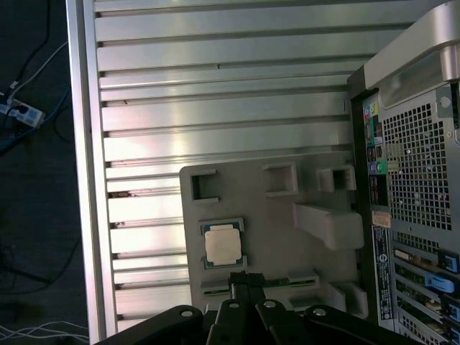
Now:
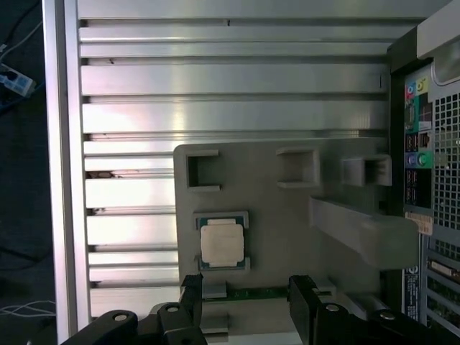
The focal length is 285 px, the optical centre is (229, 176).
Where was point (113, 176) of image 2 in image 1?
[130, 195]
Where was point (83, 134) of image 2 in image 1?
[105, 162]
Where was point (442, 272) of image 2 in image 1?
[403, 258]
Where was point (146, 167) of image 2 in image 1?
[157, 186]
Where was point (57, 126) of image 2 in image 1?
[83, 157]
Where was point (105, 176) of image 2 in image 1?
[123, 195]
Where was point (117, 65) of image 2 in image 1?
[130, 105]
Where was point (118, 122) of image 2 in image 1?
[133, 151]
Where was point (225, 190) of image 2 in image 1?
[223, 201]
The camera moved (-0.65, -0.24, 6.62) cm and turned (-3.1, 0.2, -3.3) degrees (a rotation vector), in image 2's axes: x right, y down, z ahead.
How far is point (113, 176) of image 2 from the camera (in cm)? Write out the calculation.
In image 1: (130, 195)
Lens distortion: small
With the camera's turn undone = (130, 195) rotated by (3.1, -0.2, 3.3) degrees = (129, 174)
Shift in x = 129 - 113 = 16 px
Pixels from centre = 129 - 229 = -100 px
Depth = (focal length * move right - pixels from centre * move ahead) / shift = (285 * (-0.65) - (-100) * 6.62) / 16 = (-185.25 - (-662)) / 16 = 476.75 / 16 = 29.8 cm
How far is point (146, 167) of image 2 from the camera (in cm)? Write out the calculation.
In image 1: (157, 186)
Lens distortion: small
With the camera's turn undone = (157, 186) rotated by (3.1, -0.2, 3.3) degrees = (156, 166)
Shift in x = 156 - 146 = 10 px
Pixels from centre = 156 - 229 = -73 px
Depth = (focal length * move right - pixels from centre * move ahead) / shift = (285 * (-0.65) - (-73) * 6.62) / 10 = (-185.25 - (-483.26)) / 10 = 298.01 / 10 = 29.8 cm
